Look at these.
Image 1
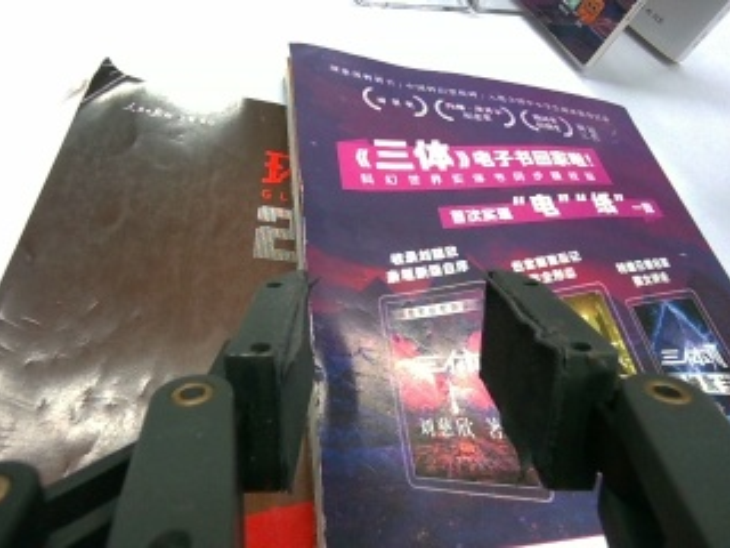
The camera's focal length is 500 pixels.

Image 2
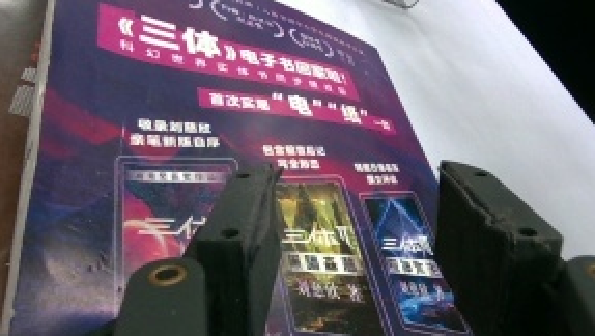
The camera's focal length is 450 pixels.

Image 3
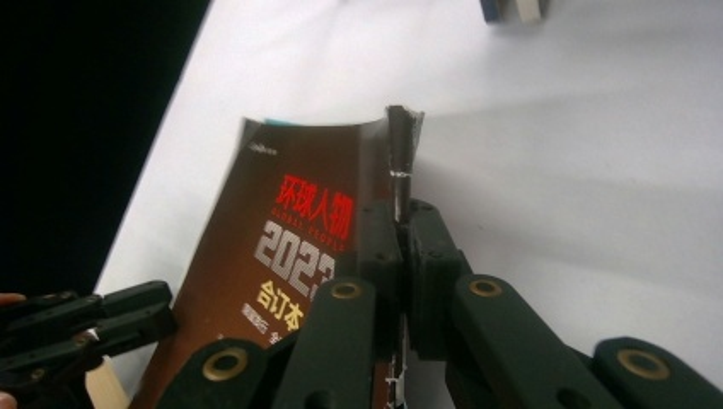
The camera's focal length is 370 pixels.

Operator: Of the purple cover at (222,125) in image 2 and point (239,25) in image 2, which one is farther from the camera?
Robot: point (239,25) in image 2
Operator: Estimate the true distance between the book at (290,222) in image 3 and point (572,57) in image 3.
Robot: 6 inches
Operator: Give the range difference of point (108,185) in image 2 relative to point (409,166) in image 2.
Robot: -4 inches
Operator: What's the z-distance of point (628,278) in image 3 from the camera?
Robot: 4 inches
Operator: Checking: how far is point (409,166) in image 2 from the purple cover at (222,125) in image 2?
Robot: 4 inches
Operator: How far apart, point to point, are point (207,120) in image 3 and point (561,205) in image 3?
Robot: 12 inches
